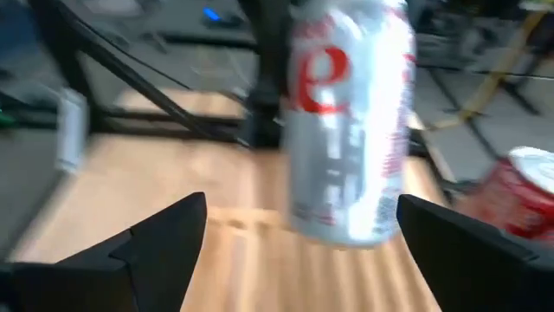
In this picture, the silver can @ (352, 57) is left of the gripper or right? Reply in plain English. Right, no doubt.
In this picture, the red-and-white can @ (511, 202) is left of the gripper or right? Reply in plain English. Right, no doubt.
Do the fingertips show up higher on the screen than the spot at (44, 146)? No.
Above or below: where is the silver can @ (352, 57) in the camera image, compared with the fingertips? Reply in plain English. The silver can @ (352, 57) appears above the fingertips in the camera image.
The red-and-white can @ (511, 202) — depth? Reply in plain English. The camera is 22.1cm from the red-and-white can @ (511, 202).
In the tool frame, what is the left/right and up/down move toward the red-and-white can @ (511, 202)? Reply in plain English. The alignment correction needed for the red-and-white can @ (511, 202) in the gripper's own frame is 17.2cm right and 5.6cm down.
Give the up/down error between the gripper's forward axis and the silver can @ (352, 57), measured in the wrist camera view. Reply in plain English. Approximately 5.3cm up.
